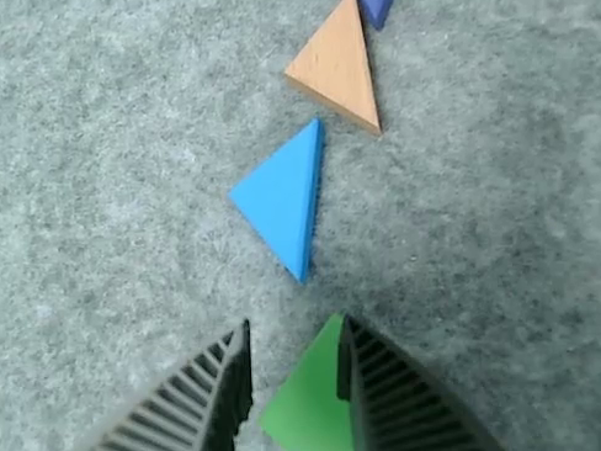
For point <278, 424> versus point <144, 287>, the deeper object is point <144, 287>.
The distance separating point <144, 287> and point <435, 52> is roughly 0.11 m.
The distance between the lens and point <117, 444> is 0.09 m.
